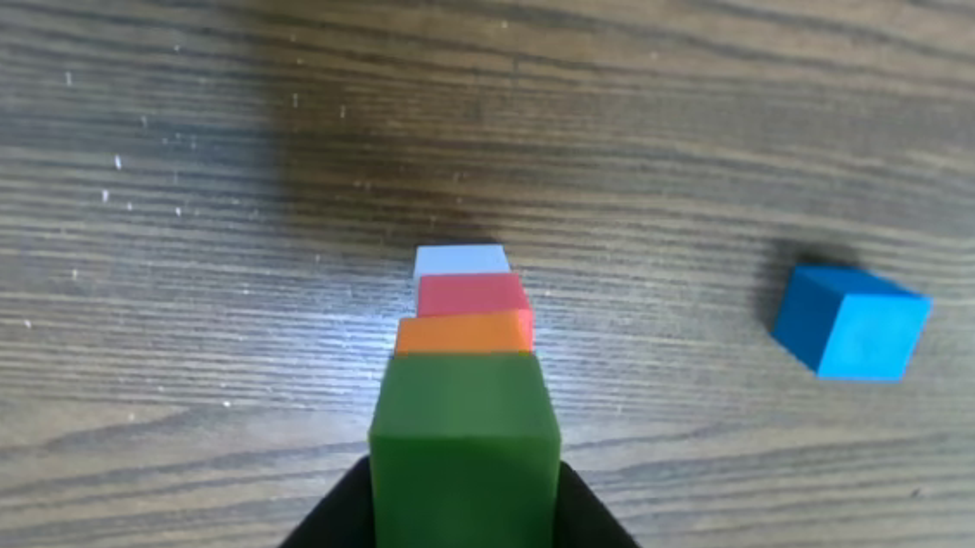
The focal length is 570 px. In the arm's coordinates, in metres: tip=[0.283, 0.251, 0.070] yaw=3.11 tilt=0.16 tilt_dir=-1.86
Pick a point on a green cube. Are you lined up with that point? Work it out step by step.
Green cube: pixel (464, 458)
Where the gripper would land: (462, 490)
Offset right in the picture ~ -0.001 m
Offset up in the picture ~ 0.017 m
Picture right, in the arm's axes = (cos(yaw), sin(yaw)) = (cos(3.11), sin(3.11)) = (-1.000, 0.032)
Picture up, in the arm's axes = (-sin(yaw), cos(yaw)) = (-0.032, -1.000)
Move = offset right * picture right + offset up * picture up = -0.001 * (-1.000, 0.032) + 0.017 * (-0.032, -1.000) = (0.000, -0.017) m
Goal = tip + move = (0.283, 0.251) + (0.000, -0.017) = (0.283, 0.234) m
Distance to move = sqrt(0.000**2 + (-0.017)**2) = 0.017 m
Lined up (within 0.02 m)? 0.017 < 0.02, so yes
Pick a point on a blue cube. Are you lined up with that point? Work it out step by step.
Blue cube: pixel (853, 322)
Where the gripper would land: (462, 490)
Offset right in the picture ~ 0.112 m
Offset up in the picture ~ 0.010 m
Picture right, in the arm's axes = (cos(yaw), sin(yaw)) = (cos(3.11), sin(3.11)) = (-1.000, 0.032)
Picture up, in the arm's axes = (-sin(yaw), cos(yaw)) = (-0.032, -1.000)
Move = offset right * picture right + offset up * picture up = 0.112 * (-1.000, 0.032) + 0.010 * (-0.032, -1.000) = (-0.112, -0.006) m
Goal = tip + move = (0.283, 0.251) + (-0.112, -0.006) = (0.171, 0.245) m
Distance to move = sqrt((-0.112)**2 + (-0.006)**2) = 0.112 m
Lined up (within 0.02 m)? 0.112 >= 0.02, so no
